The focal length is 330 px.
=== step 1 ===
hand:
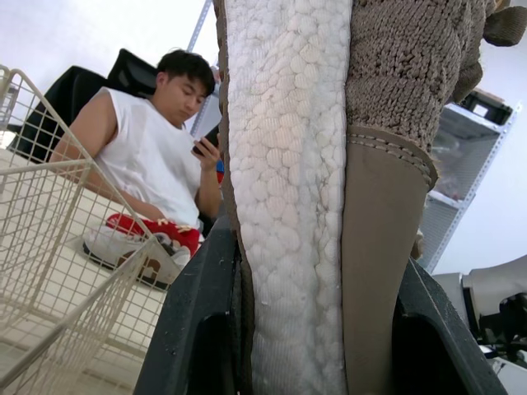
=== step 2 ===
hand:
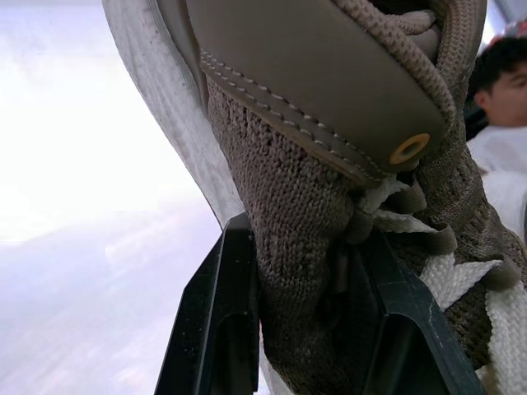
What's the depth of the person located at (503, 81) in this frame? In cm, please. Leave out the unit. 83.7
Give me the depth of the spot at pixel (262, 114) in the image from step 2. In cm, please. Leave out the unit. 6.1
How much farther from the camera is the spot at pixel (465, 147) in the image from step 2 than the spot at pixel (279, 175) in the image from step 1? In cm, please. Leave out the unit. 2.6
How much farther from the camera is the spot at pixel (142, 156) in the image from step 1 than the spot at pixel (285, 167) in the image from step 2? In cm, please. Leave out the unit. 92.8
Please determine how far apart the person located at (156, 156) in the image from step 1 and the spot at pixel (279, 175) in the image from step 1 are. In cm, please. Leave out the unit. 103.3
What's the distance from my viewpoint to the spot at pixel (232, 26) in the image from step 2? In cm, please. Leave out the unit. 6.0
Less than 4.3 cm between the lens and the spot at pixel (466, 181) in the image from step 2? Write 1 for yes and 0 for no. 0
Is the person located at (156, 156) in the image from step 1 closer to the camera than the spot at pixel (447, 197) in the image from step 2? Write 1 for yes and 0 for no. 0
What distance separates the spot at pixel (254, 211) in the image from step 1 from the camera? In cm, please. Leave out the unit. 6.4
